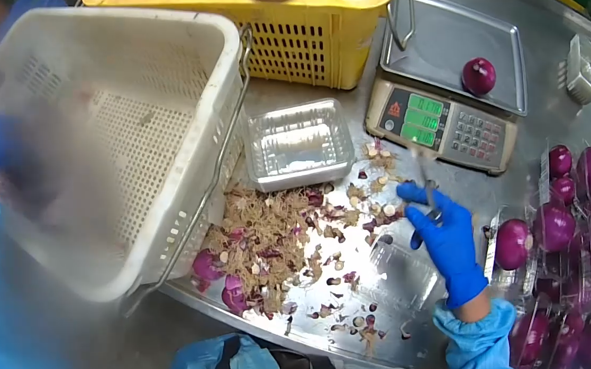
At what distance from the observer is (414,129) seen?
620 millimetres

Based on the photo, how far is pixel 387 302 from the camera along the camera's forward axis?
22.46 inches

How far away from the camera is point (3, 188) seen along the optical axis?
0.388 m

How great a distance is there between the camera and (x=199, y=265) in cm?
58.6

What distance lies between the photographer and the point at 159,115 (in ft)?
2.270

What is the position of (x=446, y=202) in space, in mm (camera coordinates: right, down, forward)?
(185, 27, 366)

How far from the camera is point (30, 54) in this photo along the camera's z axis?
0.535 metres

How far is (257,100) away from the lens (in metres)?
0.711

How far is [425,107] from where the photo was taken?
23.83 inches

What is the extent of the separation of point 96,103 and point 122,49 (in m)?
0.233

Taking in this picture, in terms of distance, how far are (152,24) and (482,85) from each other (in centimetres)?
59.7

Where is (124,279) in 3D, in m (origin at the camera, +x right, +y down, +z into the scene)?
(-0.187, 0.116, 0.326)

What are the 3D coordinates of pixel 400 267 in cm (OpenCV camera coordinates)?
(20.3, 15.7, 58.4)

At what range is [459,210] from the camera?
1.189 ft

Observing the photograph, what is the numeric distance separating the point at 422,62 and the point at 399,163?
205 millimetres
